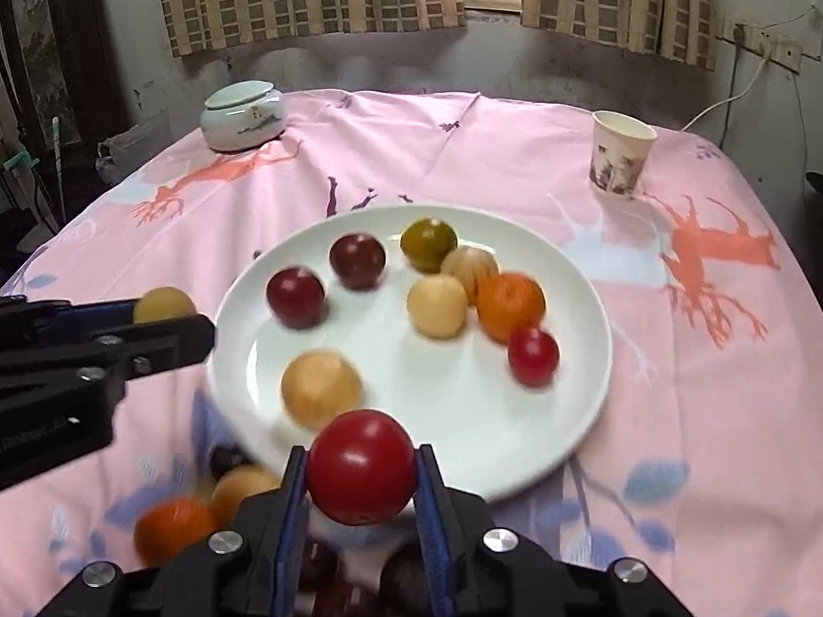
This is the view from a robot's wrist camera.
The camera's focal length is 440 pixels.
Let's figure out how wide the pale dimpled fruit at pixel (435, 303) is.
A) 6cm B) 4cm
B

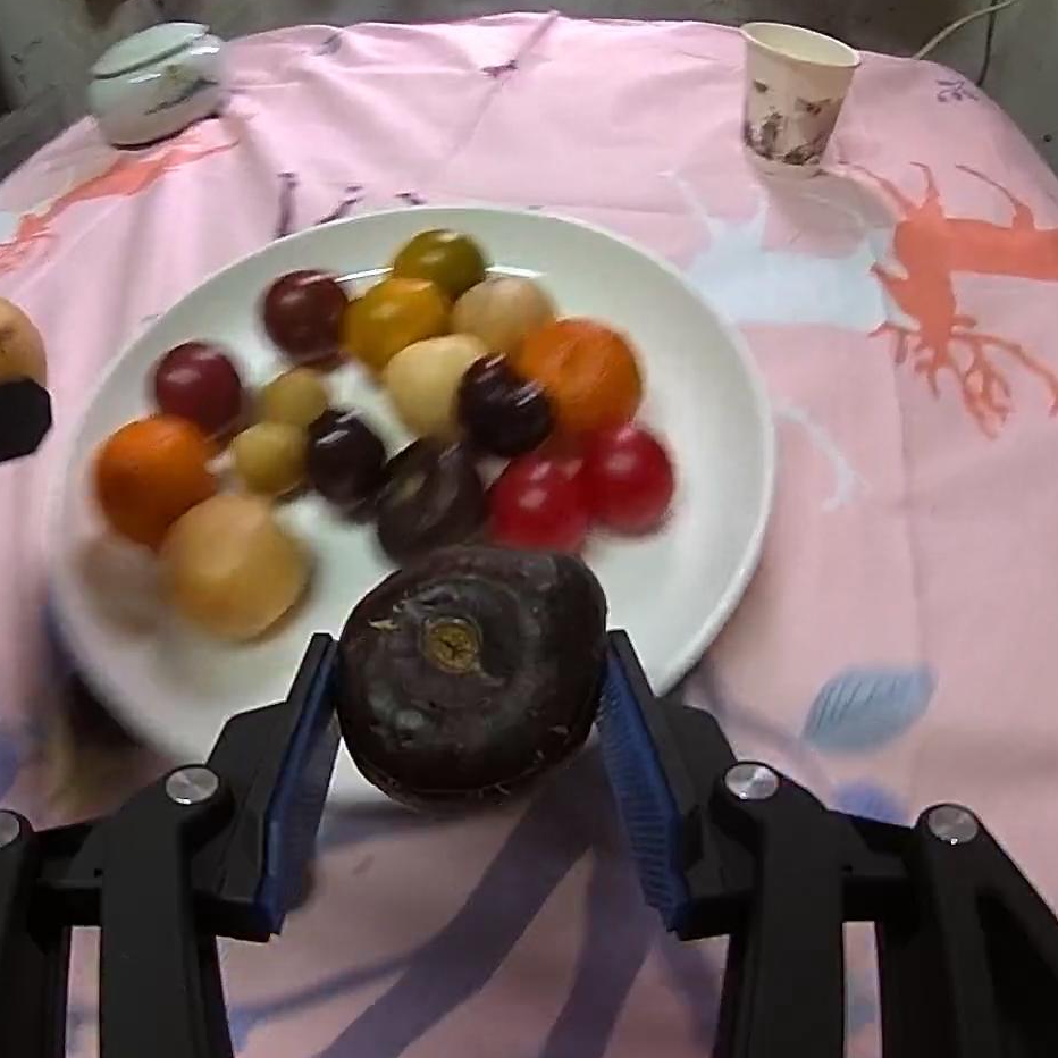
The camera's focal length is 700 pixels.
Let's figure out how wide the dark purple fruit at pixel (505, 412) is. Measure in cm. Roughly is fine.
3cm.

